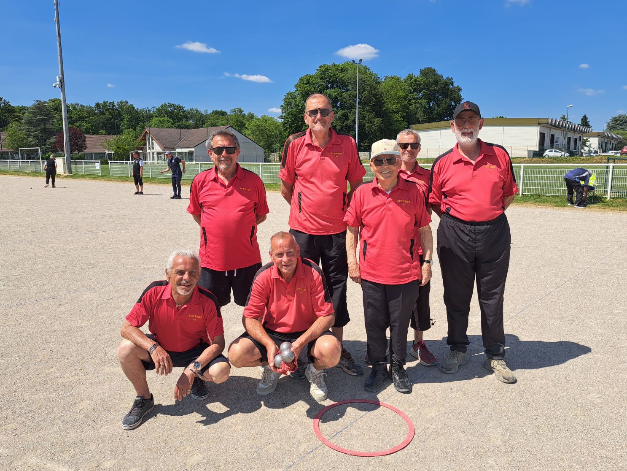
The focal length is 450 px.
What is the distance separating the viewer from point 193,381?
308 cm

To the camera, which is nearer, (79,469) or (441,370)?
(79,469)

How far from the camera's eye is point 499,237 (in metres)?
3.53

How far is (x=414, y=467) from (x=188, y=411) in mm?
1567

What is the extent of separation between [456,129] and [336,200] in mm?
1093

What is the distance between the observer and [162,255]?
7853 mm

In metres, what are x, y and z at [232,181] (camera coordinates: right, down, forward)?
(-0.66, -0.45, 3.74)

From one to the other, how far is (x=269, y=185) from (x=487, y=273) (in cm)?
1981

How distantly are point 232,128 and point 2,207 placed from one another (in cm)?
6664

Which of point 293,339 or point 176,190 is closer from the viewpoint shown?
point 293,339

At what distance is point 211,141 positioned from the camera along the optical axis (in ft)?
12.2

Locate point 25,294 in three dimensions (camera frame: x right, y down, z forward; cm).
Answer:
(-357, 73, 559)

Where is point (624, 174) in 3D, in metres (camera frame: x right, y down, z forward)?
(10.41, -2.04, 15.33)

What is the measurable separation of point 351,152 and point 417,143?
0.62m

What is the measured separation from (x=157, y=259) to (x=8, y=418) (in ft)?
15.5

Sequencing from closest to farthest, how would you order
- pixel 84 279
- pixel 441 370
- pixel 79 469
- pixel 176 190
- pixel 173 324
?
pixel 79 469
pixel 173 324
pixel 441 370
pixel 84 279
pixel 176 190

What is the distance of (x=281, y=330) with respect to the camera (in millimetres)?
3372

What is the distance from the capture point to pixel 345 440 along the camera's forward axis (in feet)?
9.10

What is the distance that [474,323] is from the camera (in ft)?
16.0

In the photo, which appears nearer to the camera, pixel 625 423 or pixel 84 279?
pixel 625 423

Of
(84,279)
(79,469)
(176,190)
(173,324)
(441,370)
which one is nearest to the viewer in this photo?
(79,469)

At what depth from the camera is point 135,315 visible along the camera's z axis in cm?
305

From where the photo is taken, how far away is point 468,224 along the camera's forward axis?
11.6ft
